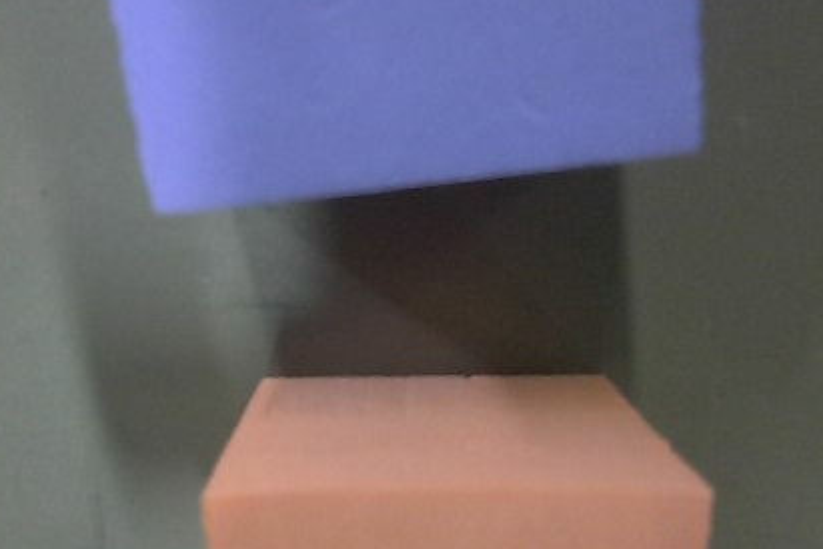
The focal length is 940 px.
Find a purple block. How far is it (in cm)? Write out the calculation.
Pixel: (325, 47)
Edges: (123, 55), (699, 55)
Apparent span = 699 − 123 = 576 px
Actual span ≈ 6.0 cm
Depth = focal length × actual span ÷ apparent span = 940 × 6.0 ÷ 576 = 9.8 cm
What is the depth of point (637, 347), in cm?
16.9
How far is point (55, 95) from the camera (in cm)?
15.6
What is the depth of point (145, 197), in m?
0.161
